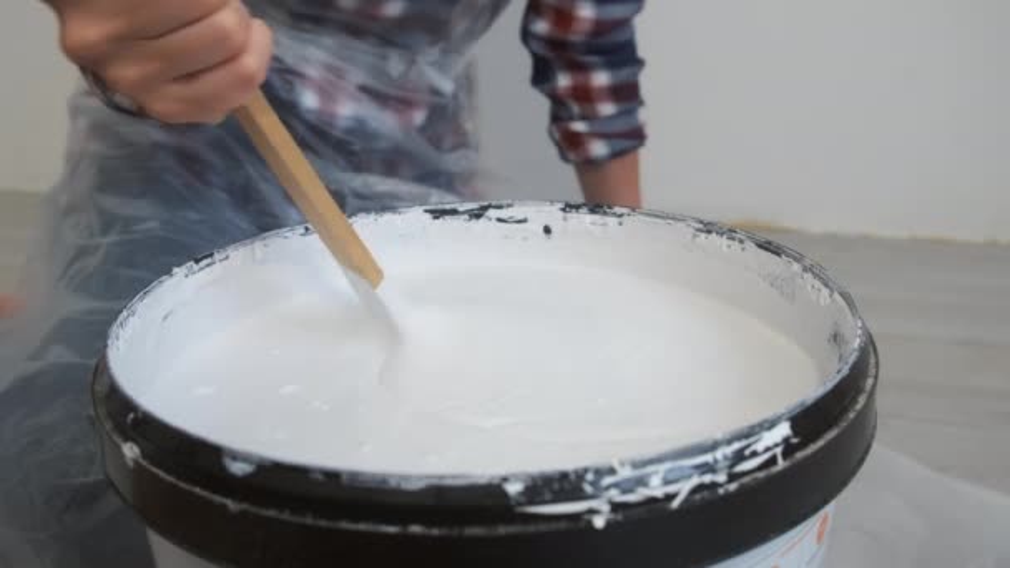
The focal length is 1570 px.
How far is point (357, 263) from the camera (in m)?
0.693
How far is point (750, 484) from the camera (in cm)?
53.1
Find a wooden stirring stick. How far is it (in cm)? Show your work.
Position in the image: (306, 188)
Edge pixels: (246, 103), (376, 288)
Size in the image = √((376 - 246)² + (288 - 103)²) = 226 px
Actual size ≈ 9.5 cm
Depth = focal length × actual size / size in the image = 1570 × 9.5 / 226 = 66.0 cm
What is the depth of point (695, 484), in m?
0.523
